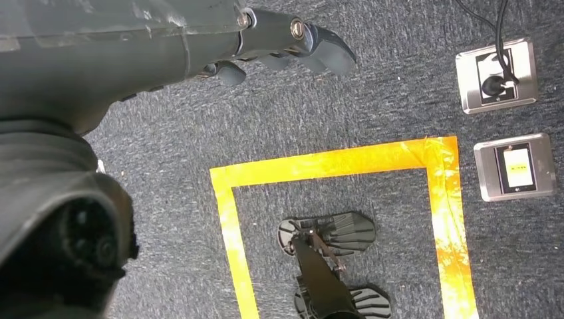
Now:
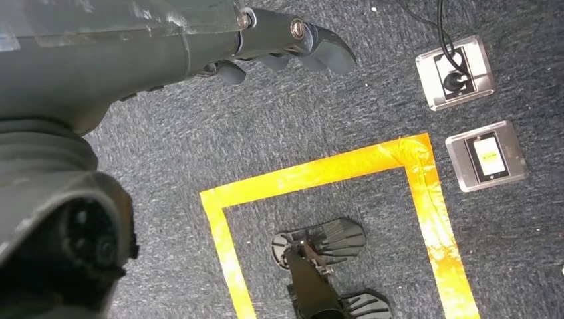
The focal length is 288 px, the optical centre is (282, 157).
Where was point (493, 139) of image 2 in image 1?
[525, 151]
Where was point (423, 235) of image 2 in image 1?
[435, 239]
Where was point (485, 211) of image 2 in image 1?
[503, 222]
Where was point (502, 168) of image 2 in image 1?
[530, 181]
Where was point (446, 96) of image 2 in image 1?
[483, 100]
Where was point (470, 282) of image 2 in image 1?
[475, 290]
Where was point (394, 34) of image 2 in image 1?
[436, 27]
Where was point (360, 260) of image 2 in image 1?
[366, 255]
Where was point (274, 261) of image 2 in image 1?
[279, 245]
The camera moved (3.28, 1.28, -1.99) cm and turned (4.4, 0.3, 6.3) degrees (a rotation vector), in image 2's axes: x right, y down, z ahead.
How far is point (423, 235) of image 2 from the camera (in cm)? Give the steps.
In image 1: (435, 239)
Lens distortion: small
Without the rotation = (435, 239) rotated by (-4.4, -0.3, -6.3) degrees = (446, 245)
Disparity in x = 446 - 423 = 23 px
Pixels from centre = 446 - 282 = 164 px
Depth = (focal length × move right - pixels from centre × move ahead) / disparity = (288 × 3.28 - 164 × (-1.99)) / 23 = (944.64 - (-326.36)) / 23 = 1271 / 23 = 55.3 cm
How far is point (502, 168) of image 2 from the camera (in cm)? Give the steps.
In image 1: (530, 181)
Lens distortion: small
Without the rotation = (530, 181) rotated by (-4.4, -0.3, -6.3) degrees = (531, 176)
Disparity in x = 531 - 502 = 29 px
Pixels from centre = 531 - 282 = 249 px
Depth = (focal length × move right - pixels from centre × move ahead) / disparity = (288 × 3.28 - 249 × (-1.99)) / 29 = (944.64 - (-495.51)) / 29 = 1440.15 / 29 = 49.7 cm
